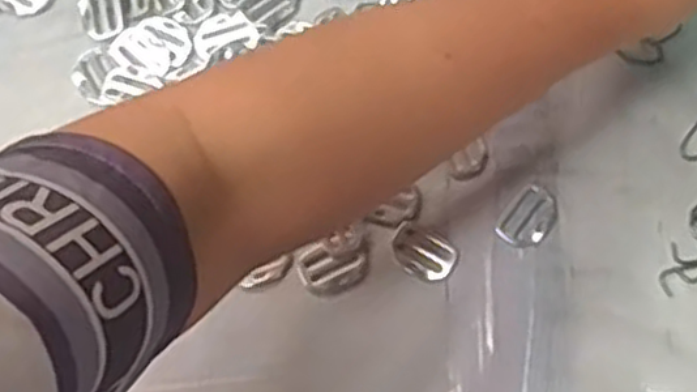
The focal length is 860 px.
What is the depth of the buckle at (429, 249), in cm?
43.6
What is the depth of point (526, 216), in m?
0.44
